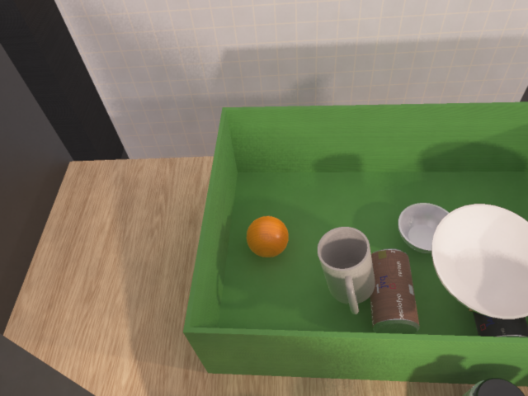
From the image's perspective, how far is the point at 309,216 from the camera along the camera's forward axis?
81.4cm

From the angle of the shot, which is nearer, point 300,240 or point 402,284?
point 402,284

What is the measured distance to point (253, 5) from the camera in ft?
3.110

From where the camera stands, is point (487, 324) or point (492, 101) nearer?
point (487, 324)

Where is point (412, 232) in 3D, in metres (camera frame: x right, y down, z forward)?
(0.261, 0.060, 0.772)

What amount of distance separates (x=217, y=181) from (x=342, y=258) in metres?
0.231

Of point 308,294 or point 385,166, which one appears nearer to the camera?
point 308,294

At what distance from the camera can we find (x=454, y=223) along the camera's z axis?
62.5 centimetres

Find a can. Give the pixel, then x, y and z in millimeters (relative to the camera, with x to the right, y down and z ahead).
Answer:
(393,294), at (188, 140, 640)

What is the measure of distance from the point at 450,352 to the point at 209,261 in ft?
1.103

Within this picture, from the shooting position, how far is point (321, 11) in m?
0.957

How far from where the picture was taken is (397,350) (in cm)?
52.8

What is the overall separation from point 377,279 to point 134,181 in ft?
1.712

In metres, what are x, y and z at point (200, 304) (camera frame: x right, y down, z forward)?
(-0.084, 0.143, 0.586)

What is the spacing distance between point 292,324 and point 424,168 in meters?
0.402

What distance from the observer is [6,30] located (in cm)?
119.7

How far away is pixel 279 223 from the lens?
0.733 m

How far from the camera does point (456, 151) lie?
2.647 feet
